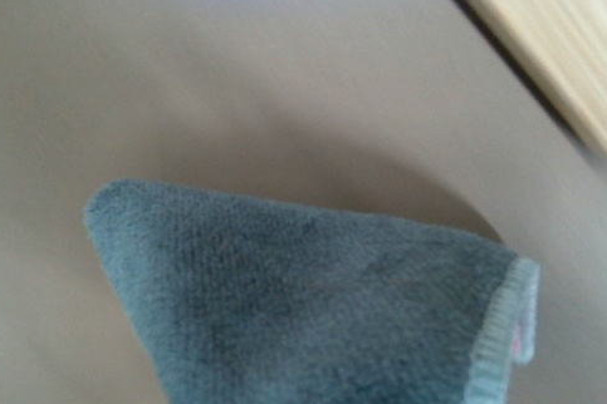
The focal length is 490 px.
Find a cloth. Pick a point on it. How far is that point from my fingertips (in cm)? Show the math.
Where the fingertips would meet: pixel (258, 387), depth ~ 16.4 cm
Cloth: pixel (333, 349), depth ~ 9.0 cm
Ahead = object depth - fingertip depth = 9.0 - 16.4 = -7.4 cm
Right of the fingertips ~ 1.9 cm
Down from the fingertips ~ -3.4 cm
Distance = sqrt(ahead**2 + right**2 + down**2) = sqrt((-7.4)**2 + 1.9**2 + (-3.4)**2) = 8.4 cm
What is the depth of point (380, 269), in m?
0.110
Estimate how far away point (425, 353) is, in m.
0.087
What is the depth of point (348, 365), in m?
0.086
